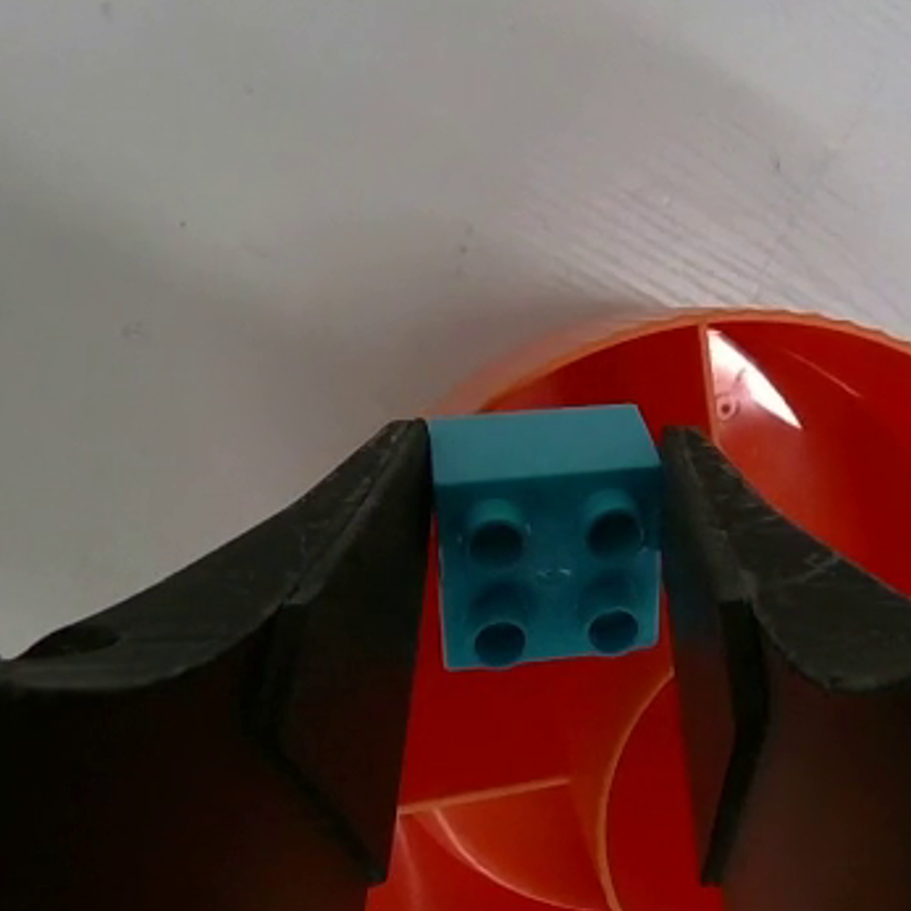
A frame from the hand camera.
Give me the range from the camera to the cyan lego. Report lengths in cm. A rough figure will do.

14 centimetres

